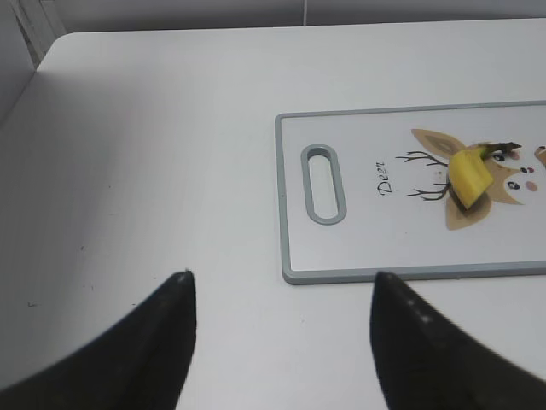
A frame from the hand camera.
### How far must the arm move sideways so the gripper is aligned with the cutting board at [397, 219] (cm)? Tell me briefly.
11.6 cm right, roughly.

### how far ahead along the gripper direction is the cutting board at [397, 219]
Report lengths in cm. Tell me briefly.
27.7 cm ahead.

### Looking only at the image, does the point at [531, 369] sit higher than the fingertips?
No.

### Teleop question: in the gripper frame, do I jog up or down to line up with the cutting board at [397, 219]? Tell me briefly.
Shift down.

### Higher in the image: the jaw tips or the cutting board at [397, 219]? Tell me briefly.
The cutting board at [397, 219] is higher in the image.

